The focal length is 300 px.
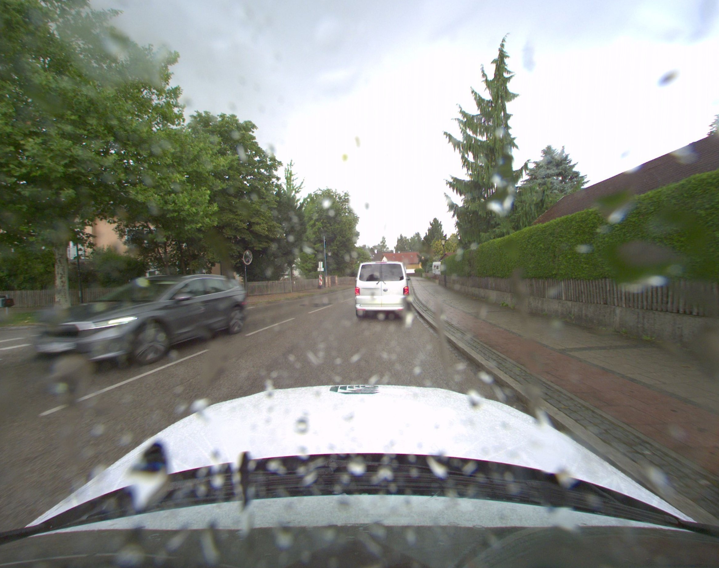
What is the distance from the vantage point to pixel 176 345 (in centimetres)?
587

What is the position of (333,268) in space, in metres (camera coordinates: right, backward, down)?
(-3.66, -40.68, -2.09)

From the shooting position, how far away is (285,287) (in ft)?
76.6

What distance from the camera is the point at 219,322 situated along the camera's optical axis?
719cm

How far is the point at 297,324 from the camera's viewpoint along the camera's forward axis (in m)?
9.33

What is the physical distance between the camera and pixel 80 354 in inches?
203

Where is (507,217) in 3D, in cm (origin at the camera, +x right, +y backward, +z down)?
(766, -1559, -343)

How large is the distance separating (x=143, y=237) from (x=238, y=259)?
5392 mm

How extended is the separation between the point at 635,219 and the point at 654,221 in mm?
369

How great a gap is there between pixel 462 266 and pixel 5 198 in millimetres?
19670

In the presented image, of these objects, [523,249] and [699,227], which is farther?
[523,249]

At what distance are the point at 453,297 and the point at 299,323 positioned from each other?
30.5ft

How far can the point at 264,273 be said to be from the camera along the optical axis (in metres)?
21.0

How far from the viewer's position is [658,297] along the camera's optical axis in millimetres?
5410

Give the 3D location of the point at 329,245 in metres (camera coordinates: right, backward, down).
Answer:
(-4.36, -41.50, -5.39)

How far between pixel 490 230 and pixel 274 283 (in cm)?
1489

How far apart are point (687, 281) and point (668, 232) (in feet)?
2.67

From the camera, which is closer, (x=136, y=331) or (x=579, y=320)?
(x=136, y=331)

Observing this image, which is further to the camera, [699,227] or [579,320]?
[579,320]

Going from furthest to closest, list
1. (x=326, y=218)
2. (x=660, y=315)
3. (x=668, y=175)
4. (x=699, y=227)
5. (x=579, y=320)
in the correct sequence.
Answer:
(x=326, y=218), (x=668, y=175), (x=579, y=320), (x=660, y=315), (x=699, y=227)

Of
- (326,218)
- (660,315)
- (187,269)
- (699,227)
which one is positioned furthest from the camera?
(326,218)

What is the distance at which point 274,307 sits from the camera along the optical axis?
14.0 meters

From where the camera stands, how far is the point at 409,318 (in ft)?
32.1
